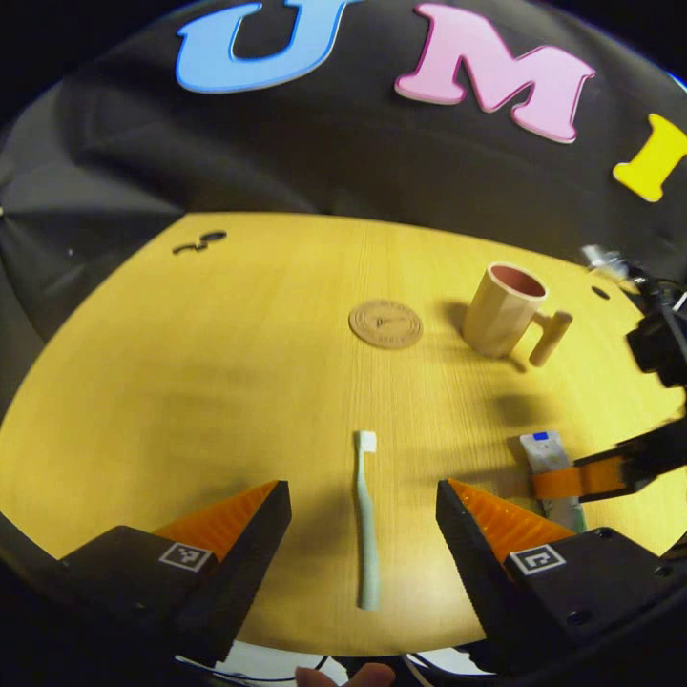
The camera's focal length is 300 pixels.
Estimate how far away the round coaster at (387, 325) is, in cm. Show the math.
Real size ≈ 9.0 cm
Edge pixels: (349, 320), (422, 327)
Apparent size = sqrt((422 - 349)^2 + (327 - 320)^2) = 73 px
Distance = focal length * real size / apparent size = 300 * 9.0 / 73 = 37.0 cm
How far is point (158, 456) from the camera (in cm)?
20.4
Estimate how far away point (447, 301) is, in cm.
41.9
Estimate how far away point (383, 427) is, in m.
0.262
